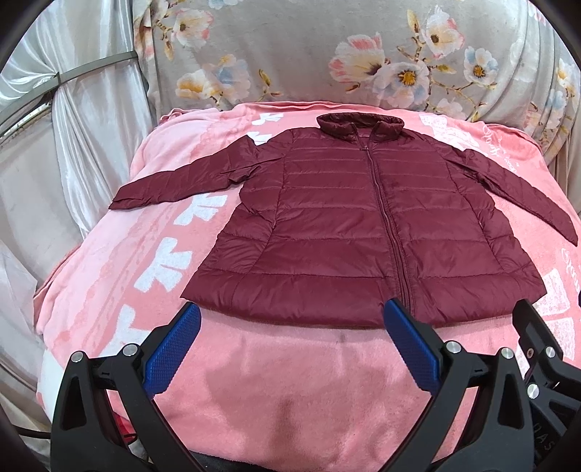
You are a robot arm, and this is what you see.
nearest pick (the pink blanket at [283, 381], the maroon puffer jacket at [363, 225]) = the pink blanket
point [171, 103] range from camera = 67.4cm
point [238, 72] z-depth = 60.1cm
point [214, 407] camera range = 17.9cm
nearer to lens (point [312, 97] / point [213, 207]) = point [213, 207]
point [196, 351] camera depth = 22.9cm
